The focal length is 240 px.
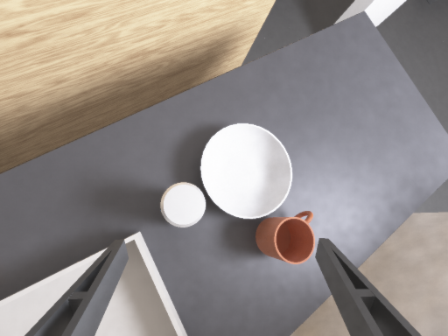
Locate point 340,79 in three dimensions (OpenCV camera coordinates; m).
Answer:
(0.314, -0.236, 0.641)

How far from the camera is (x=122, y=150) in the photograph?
1.508 feet

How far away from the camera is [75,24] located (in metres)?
0.581

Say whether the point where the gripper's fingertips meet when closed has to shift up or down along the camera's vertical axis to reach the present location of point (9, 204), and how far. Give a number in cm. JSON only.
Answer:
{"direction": "down", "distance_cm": 2.4}

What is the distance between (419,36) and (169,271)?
8.209 feet

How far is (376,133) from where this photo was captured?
0.635m

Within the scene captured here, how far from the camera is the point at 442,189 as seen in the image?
5.265 feet

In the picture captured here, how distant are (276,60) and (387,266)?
71.9 cm

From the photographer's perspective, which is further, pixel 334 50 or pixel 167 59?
pixel 167 59

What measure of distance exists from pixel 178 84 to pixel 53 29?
2.103ft

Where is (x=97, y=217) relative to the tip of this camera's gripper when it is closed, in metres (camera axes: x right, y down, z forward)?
(-0.225, 0.051, 0.315)

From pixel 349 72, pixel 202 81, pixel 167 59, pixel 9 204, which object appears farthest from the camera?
pixel 202 81

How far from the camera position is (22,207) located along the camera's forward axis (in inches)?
15.77

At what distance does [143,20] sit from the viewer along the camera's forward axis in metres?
0.688

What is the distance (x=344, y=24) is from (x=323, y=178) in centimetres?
47.0

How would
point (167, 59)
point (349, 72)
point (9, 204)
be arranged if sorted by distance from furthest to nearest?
point (167, 59) → point (349, 72) → point (9, 204)

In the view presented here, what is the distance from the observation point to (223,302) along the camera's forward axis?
0.451 meters

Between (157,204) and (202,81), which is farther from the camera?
(202,81)

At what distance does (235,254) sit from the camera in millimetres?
475

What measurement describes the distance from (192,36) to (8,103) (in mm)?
617

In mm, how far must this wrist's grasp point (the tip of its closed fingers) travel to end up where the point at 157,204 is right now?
369

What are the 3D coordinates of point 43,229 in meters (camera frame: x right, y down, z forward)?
(-0.303, 0.104, 0.402)

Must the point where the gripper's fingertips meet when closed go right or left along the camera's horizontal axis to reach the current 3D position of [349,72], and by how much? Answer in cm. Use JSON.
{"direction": "right", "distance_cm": 34.6}

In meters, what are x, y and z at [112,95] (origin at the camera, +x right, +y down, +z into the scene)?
(-0.439, -0.284, 0.938)

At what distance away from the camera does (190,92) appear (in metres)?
0.522

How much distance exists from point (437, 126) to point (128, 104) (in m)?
1.132

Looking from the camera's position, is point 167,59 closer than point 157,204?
No
